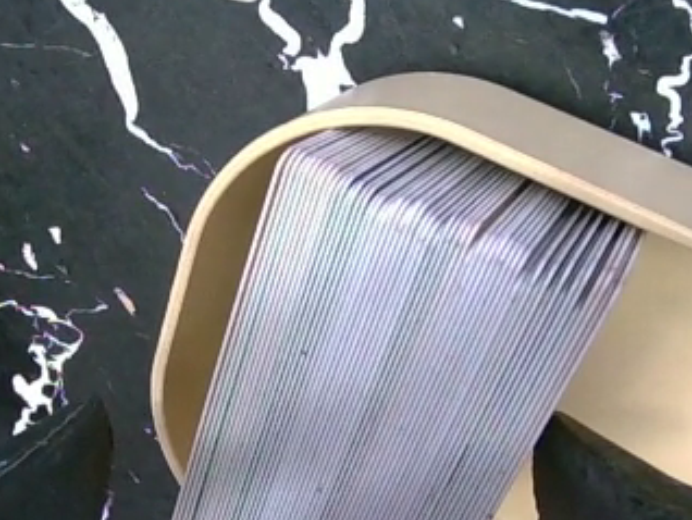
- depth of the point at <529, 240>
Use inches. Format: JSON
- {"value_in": 4.7}
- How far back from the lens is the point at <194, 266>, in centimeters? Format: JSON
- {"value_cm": 15.1}
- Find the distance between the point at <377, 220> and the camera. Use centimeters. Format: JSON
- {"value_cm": 11.9}
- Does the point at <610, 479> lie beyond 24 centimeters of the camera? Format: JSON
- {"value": false}
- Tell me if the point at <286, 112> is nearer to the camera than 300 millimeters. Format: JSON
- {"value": true}
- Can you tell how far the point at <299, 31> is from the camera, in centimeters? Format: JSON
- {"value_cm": 17.5}
